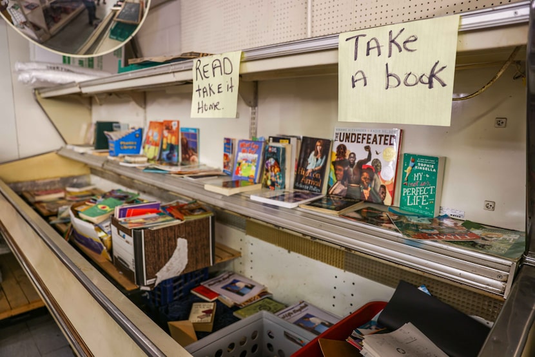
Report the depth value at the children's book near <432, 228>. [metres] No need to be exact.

1.4 m

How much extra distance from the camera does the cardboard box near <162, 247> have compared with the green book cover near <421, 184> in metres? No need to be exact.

0.4 m

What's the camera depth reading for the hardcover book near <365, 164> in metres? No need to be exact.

1.7 m

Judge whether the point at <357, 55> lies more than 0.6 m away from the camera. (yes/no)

yes

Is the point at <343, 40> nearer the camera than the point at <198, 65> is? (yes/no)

yes

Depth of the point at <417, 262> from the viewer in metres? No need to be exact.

1.2 m

